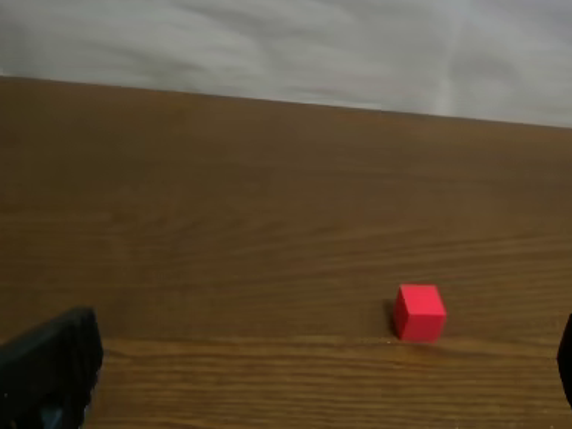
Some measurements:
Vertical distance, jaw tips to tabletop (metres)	0.174
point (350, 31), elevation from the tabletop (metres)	0.102
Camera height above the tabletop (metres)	0.252
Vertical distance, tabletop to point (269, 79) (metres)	0.028
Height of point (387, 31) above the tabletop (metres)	0.107
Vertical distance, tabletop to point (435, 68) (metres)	0.066
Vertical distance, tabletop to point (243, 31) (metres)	0.087
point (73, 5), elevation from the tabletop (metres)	0.096
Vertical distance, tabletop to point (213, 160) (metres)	0.000
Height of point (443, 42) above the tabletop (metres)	0.101
